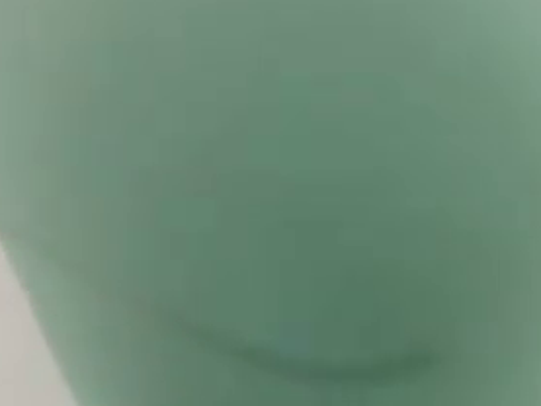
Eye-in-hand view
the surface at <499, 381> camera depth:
69 mm
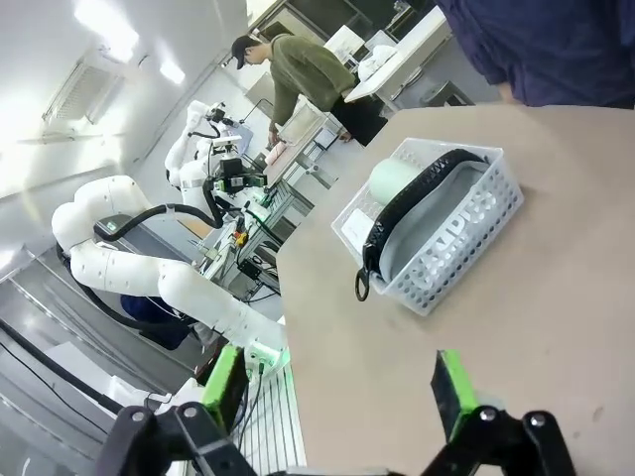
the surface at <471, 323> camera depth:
343 mm
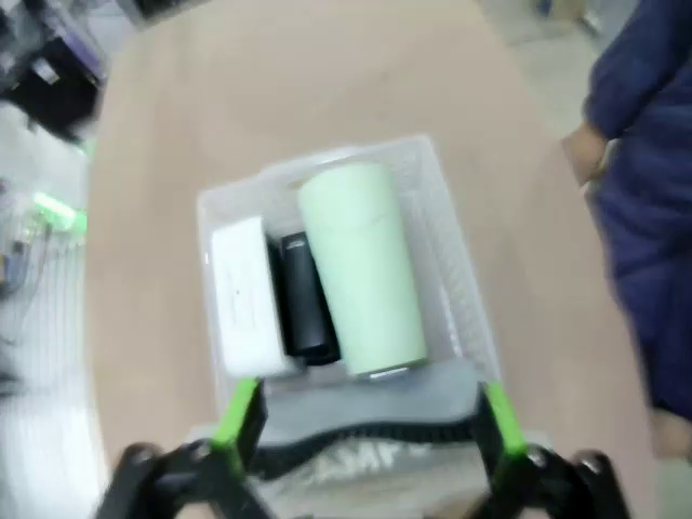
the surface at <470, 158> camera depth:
394 mm
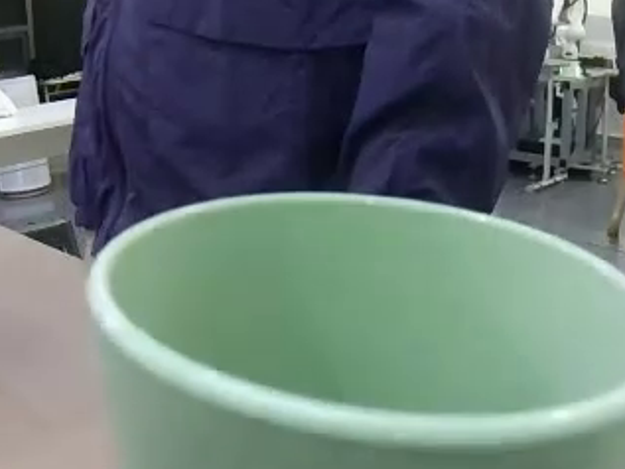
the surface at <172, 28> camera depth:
531 mm
